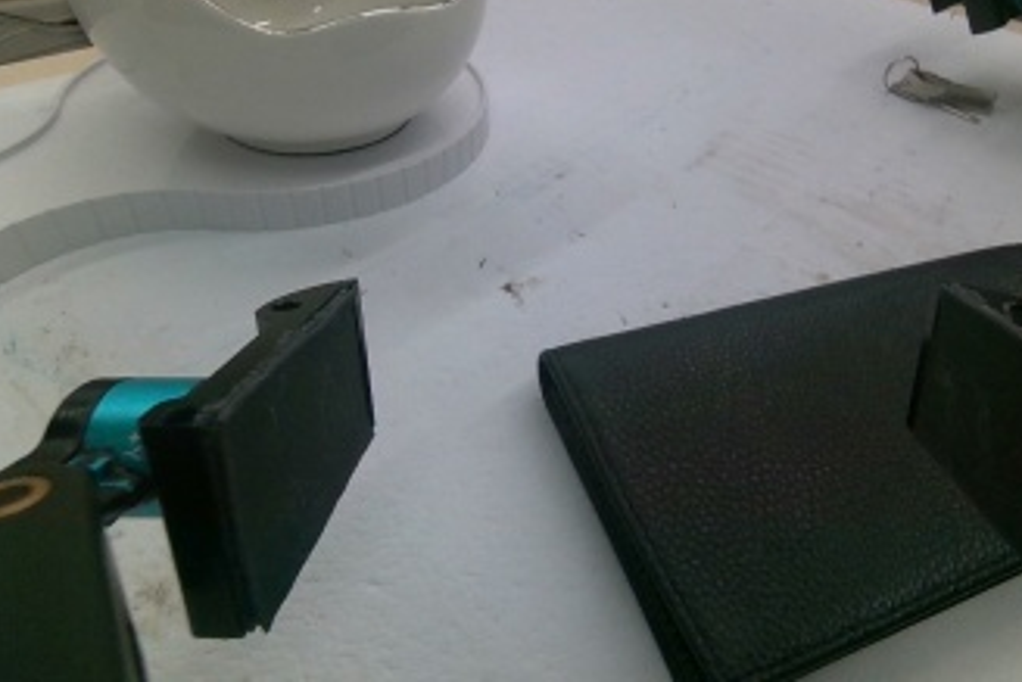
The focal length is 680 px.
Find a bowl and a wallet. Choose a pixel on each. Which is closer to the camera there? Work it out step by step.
Bowl: at (297, 35), depth ≈ 19.8 cm
Wallet: at (796, 534), depth ≈ 15.0 cm
Compare the depths: 15.0 < 19.8
Closer: wallet
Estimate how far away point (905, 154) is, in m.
0.33
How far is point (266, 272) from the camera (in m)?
0.22
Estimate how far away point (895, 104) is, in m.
0.38
